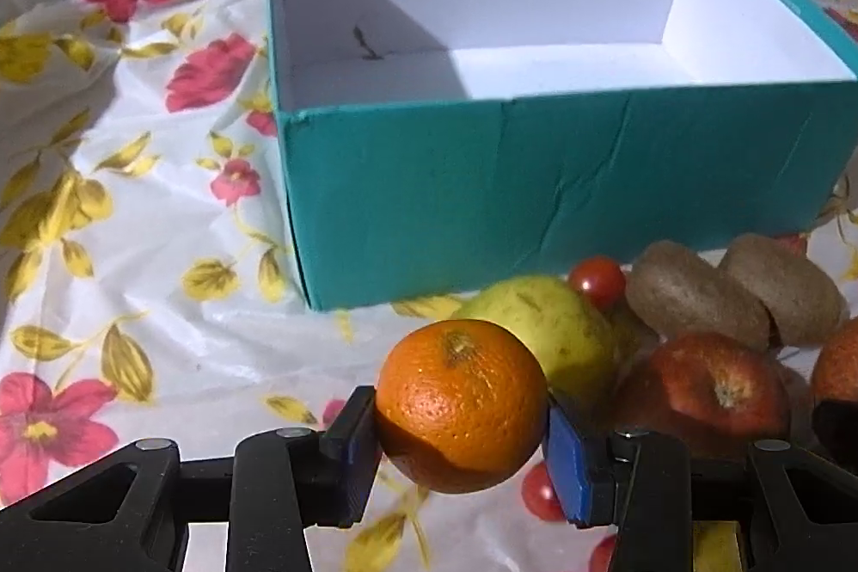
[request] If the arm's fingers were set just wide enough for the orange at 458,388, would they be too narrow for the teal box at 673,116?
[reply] Yes
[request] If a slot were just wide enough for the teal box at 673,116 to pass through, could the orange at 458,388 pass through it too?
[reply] Yes
